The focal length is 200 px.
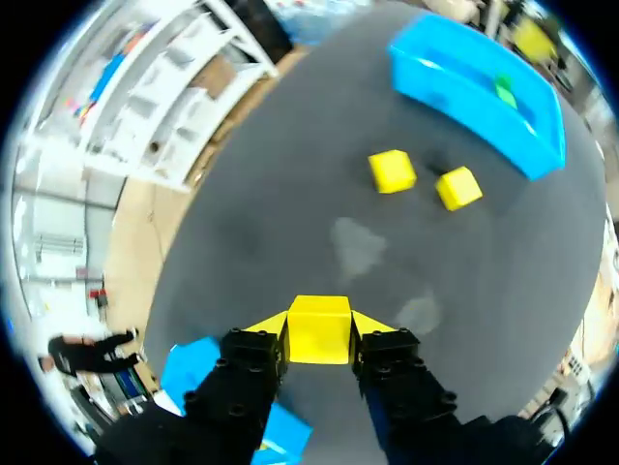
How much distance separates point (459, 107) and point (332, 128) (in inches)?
6.35

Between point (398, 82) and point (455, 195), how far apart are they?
156 millimetres

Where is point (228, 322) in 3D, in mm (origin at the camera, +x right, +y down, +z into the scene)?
(-126, 119, 248)

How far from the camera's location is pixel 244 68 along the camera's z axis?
1.05 m

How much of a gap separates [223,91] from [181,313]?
148.2cm

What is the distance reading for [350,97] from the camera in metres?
0.22

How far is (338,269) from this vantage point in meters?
0.21

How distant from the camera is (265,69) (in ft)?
3.41

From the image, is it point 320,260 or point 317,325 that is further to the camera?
point 320,260

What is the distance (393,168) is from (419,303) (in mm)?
139

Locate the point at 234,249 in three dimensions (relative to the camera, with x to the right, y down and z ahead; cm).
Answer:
(-11.1, 1.7, 25.1)

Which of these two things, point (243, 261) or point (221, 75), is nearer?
point (243, 261)

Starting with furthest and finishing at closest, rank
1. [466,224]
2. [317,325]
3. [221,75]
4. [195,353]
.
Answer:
[221,75] → [195,353] → [466,224] → [317,325]

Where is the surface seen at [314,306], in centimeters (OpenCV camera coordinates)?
(-0.2, 3.6, 10.2)

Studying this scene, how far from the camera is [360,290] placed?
205mm

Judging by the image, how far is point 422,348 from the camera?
180 millimetres

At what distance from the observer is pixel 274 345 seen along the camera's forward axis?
7.1cm

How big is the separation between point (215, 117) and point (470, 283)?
4.931 feet

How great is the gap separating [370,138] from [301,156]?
0.09m

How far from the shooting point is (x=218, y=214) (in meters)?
0.26

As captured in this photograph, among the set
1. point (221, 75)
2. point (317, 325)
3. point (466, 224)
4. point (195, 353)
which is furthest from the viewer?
point (221, 75)

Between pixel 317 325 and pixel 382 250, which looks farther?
pixel 382 250

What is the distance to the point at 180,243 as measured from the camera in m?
0.29
